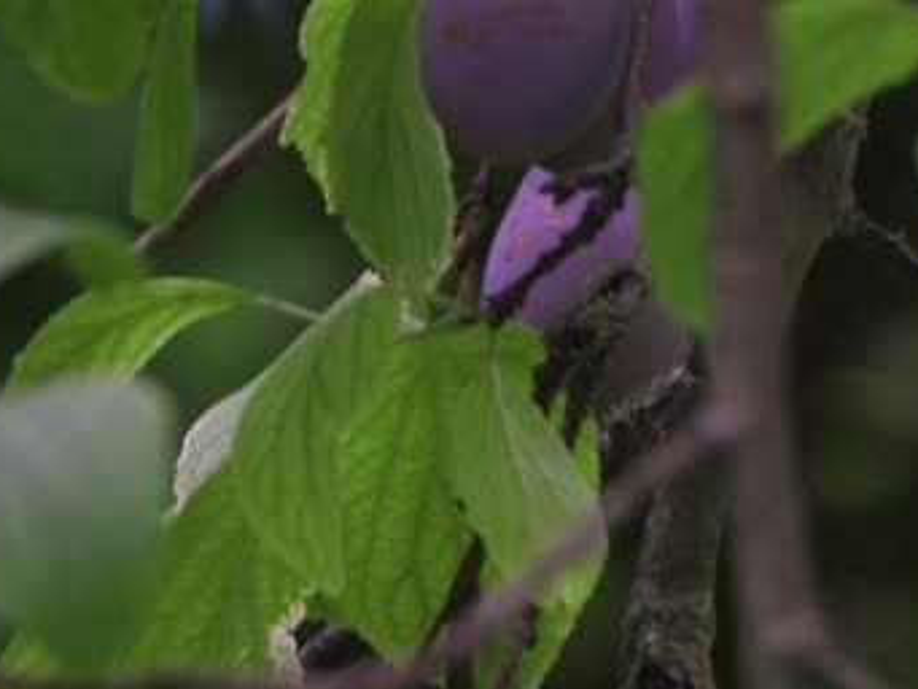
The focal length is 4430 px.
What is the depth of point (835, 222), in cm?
81.0
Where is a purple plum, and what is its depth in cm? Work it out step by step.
Pixel: (545, 235)
Edge pixels: (483, 289), (636, 208)
Apparent size = √((636 − 483)² + (289 − 208)²) = 173 px
True size ≈ 3.2 cm
Distance = focal length × true size ÷ apparent size = 4430 × 3.2 ÷ 173 = 81.9 cm
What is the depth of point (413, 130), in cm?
74.8
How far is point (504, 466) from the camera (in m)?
0.710
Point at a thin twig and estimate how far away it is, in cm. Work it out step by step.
Pixel: (216, 178)
Edge pixels: (138, 251), (292, 100)
Apparent size = √((292 − 138)² + (251 − 100)²) = 216 px
True size ≈ 4.0 cm
Distance = focal length × true size ÷ apparent size = 4430 × 4.0 ÷ 216 = 82.0 cm
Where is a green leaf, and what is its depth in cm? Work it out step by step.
Pixel: (402, 501)
Edge pixels: (386, 655), (421, 337)
Apparent size = √((421 − 386)² + (655 − 337)²) = 320 px
True size ≈ 5.6 cm
Distance = focal length × true size ÷ apparent size = 4430 × 5.6 ÷ 320 = 77.5 cm
